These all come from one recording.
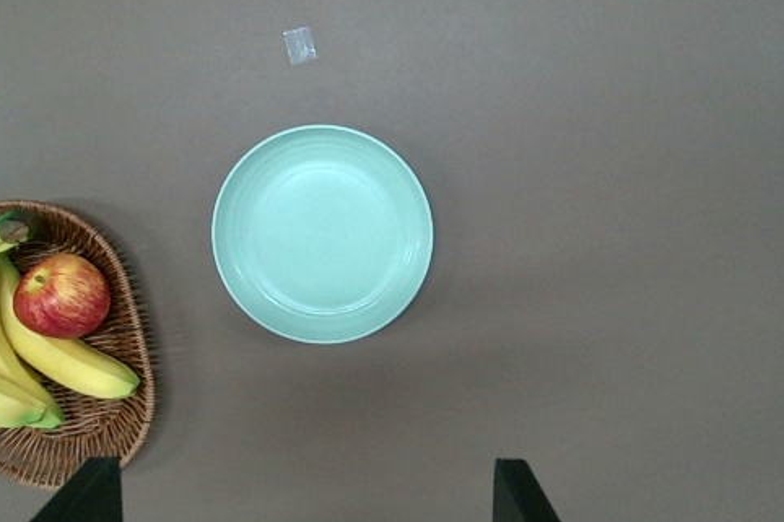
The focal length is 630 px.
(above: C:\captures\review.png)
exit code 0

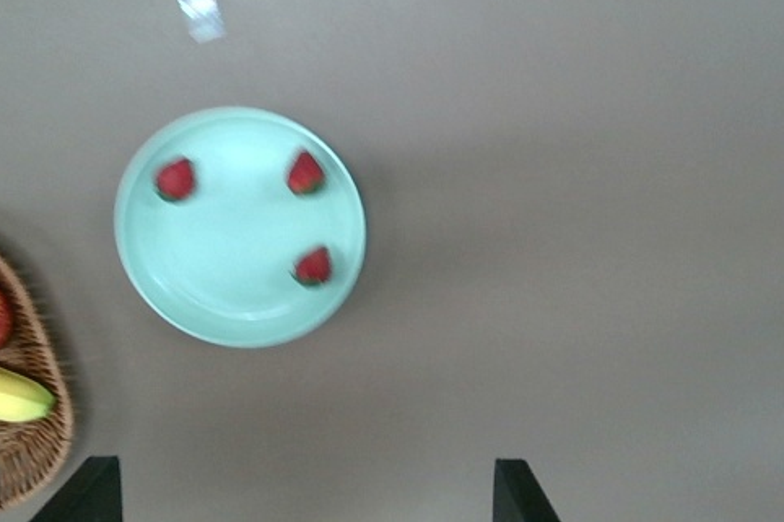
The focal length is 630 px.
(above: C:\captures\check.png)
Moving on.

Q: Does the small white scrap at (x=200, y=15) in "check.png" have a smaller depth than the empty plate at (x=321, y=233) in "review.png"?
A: yes
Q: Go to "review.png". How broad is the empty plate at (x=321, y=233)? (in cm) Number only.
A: 20.0
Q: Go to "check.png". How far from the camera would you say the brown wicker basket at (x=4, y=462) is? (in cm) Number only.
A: 57.1
